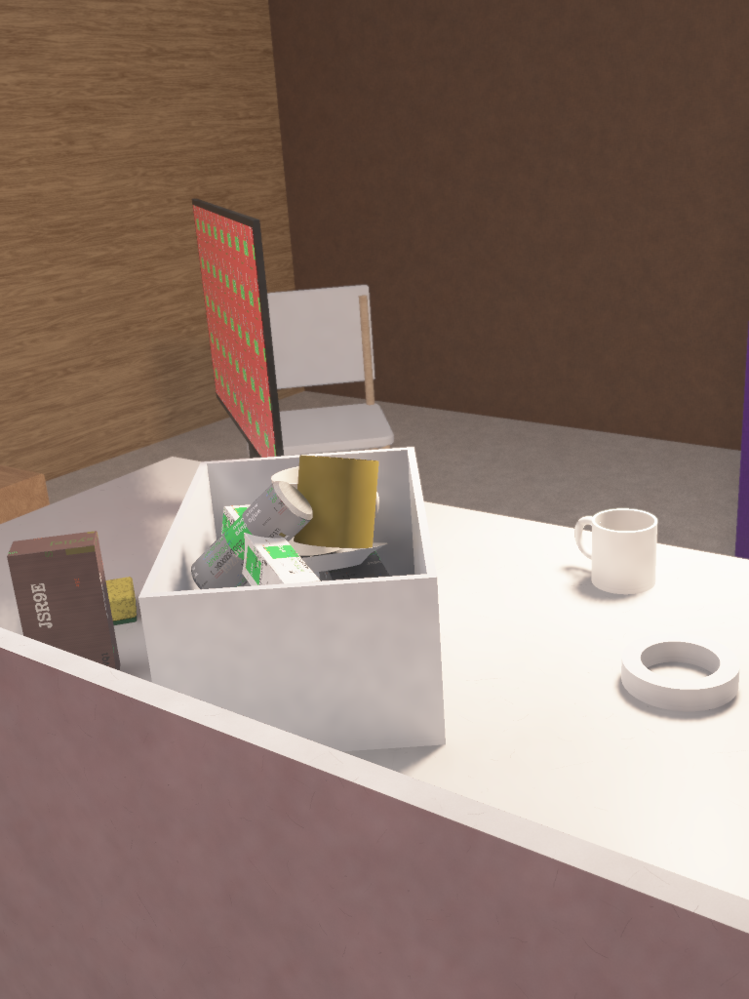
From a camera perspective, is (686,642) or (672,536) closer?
(686,642)

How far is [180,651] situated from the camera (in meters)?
0.903

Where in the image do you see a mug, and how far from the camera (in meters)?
(621, 551), 1.187 meters

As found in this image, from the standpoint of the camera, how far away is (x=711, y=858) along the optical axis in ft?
2.547

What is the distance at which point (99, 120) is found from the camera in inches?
167.44

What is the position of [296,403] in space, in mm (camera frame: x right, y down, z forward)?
(-403, -499, 5287)

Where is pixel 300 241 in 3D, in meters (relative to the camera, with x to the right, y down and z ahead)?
(-0.377, -1.320, 5.207)

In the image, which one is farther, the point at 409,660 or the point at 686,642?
the point at 686,642

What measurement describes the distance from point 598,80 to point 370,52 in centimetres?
114.8

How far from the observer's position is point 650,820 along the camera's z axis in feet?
2.694

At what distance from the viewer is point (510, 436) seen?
449.0 cm

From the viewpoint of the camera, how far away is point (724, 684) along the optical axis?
0.962 m

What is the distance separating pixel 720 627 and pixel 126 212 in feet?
12.736

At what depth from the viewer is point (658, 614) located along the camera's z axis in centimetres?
115.3

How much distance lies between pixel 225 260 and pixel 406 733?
0.736m

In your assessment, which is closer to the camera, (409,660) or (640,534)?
(409,660)

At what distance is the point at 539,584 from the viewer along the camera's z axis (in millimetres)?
1245

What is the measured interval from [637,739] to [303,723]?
30.5 cm
